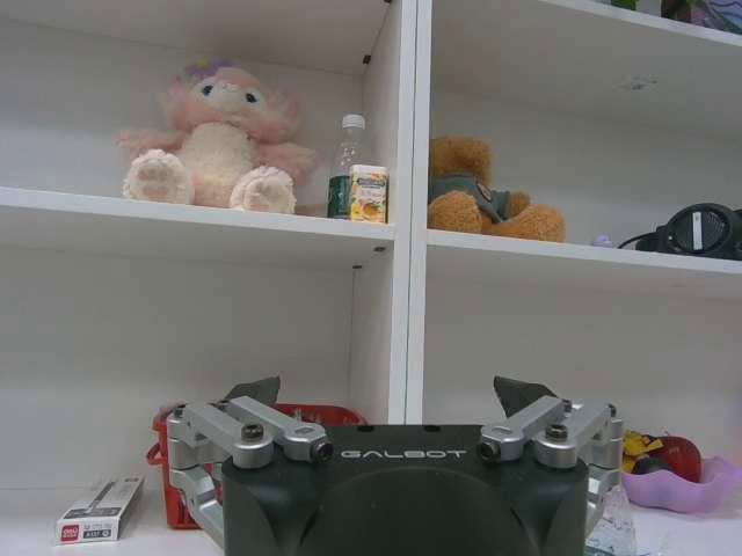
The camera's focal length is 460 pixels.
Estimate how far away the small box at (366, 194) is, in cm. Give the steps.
Actual size ≈ 4.2 cm
Edges: (351, 194), (386, 194)
Size in pixels = 386 − 351 = 35 px
Depth = focal length × actual size / size in pixels = 460 × 4.2 / 35 = 55.2 cm
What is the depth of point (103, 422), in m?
0.634
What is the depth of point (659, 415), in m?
0.829
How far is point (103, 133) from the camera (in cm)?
68.2
